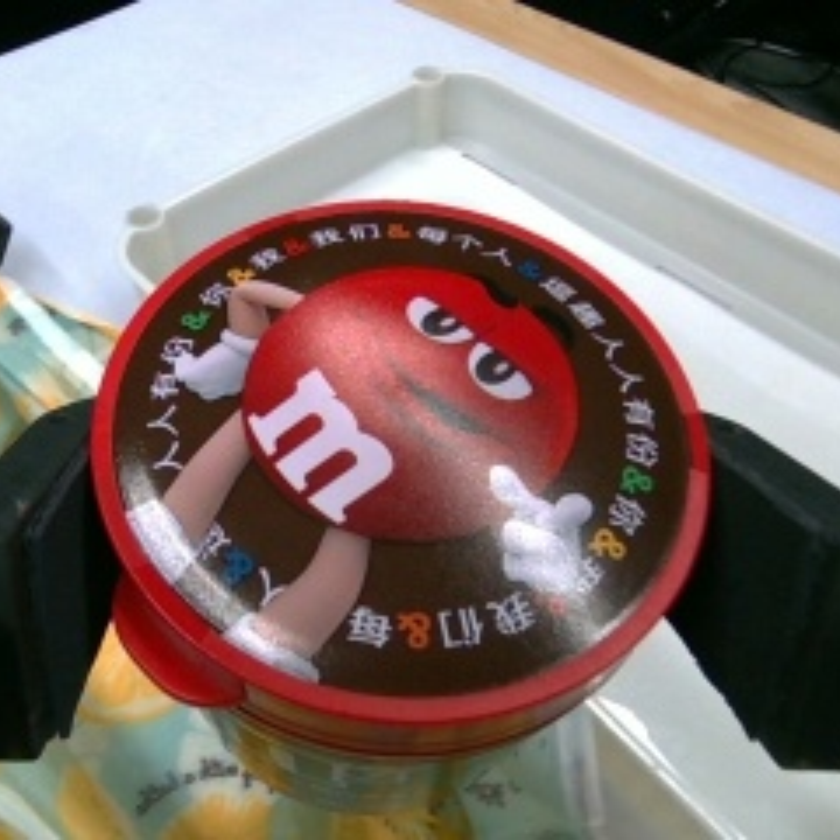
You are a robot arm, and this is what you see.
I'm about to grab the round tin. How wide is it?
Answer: roughly 6.5cm
